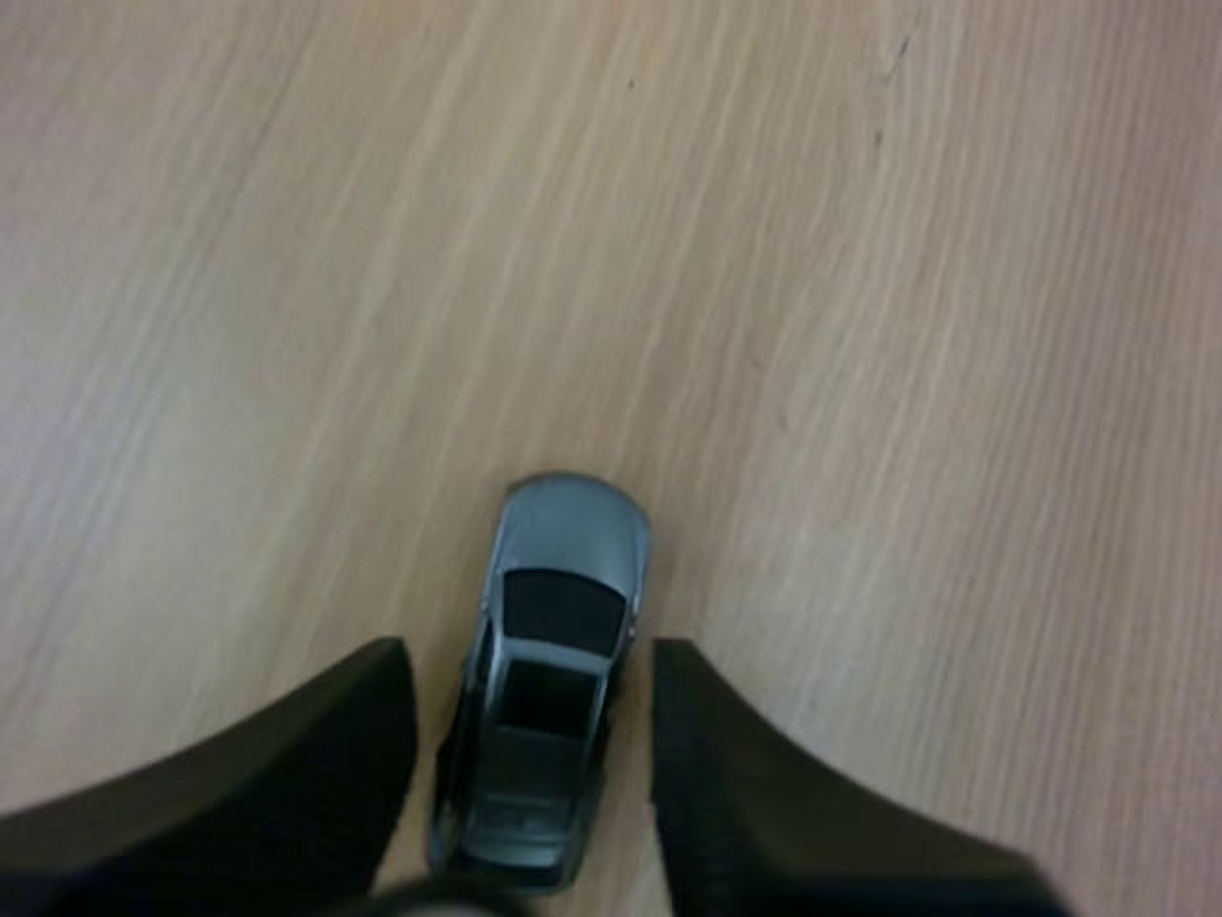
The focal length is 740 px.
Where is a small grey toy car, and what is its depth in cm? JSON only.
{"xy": [547, 696], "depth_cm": 11.1}
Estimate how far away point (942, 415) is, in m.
0.147
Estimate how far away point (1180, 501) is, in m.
0.151
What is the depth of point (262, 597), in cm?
12.8
